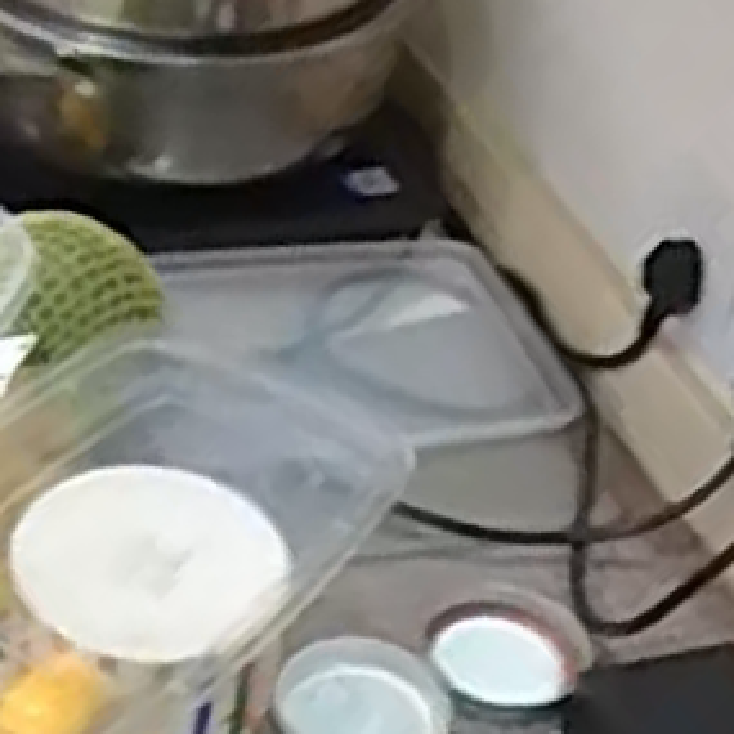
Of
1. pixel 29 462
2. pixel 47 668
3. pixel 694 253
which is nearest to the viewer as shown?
pixel 47 668

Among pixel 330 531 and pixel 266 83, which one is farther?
pixel 266 83

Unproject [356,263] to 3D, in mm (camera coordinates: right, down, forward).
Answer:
(-6, -53, 967)

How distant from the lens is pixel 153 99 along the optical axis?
0.898m

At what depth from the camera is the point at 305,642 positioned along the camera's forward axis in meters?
0.744

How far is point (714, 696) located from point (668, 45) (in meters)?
0.336

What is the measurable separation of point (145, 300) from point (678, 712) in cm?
27.8

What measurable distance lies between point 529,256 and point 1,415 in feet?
1.204

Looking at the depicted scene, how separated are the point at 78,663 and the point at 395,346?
0.352m

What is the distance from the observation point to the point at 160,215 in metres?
0.953

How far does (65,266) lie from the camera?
30.45 inches

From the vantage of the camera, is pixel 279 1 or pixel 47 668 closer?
pixel 47 668

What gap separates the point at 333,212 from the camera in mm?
972

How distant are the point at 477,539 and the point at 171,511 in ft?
0.713

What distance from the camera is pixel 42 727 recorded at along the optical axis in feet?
1.948

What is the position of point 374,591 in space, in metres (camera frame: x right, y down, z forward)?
(0.003, 0.094, 0.777)

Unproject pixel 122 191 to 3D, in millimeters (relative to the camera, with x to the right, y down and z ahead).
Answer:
(-124, -89, 940)

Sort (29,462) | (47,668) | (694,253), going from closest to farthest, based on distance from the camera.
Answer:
1. (47,668)
2. (29,462)
3. (694,253)

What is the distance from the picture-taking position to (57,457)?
2.307ft

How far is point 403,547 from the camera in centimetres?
81.0

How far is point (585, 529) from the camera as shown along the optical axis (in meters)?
0.835

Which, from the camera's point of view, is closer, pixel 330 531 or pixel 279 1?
pixel 330 531

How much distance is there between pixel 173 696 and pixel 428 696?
0.174 metres
